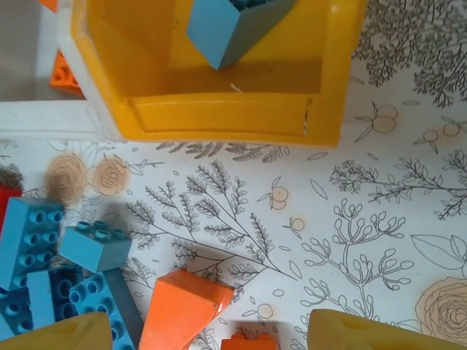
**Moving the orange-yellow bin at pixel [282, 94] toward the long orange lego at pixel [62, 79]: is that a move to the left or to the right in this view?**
Left.

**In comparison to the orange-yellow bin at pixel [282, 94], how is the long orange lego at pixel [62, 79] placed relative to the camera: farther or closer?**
Farther.

